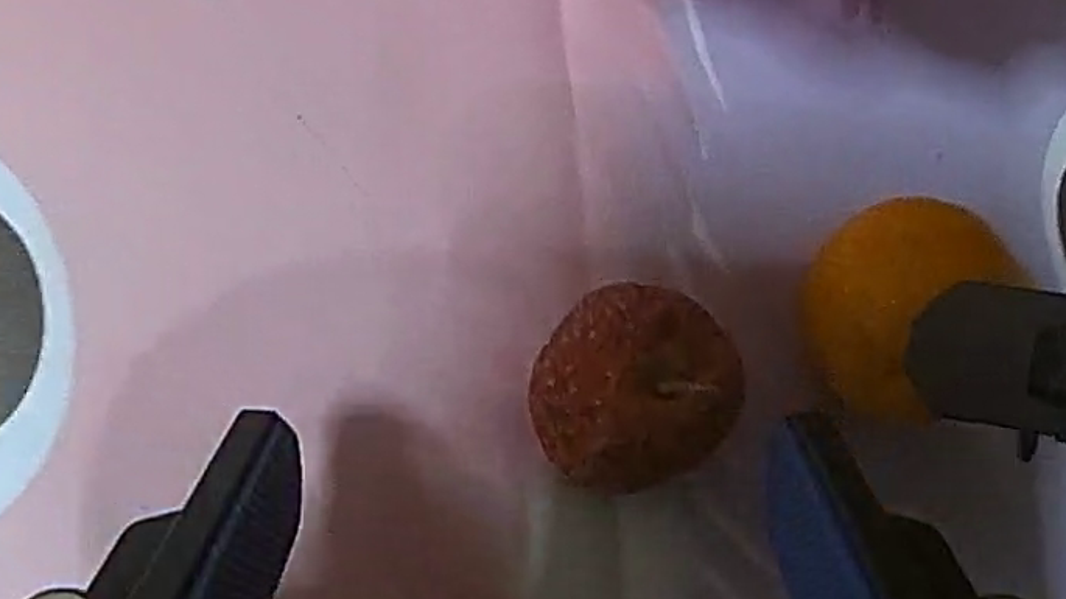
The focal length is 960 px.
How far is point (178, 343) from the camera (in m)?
0.139
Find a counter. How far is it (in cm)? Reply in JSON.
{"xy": [218, 8], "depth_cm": 15.2}
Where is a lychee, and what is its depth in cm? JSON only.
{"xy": [634, 389], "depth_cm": 13.1}
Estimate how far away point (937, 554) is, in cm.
8.6
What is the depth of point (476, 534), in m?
0.145
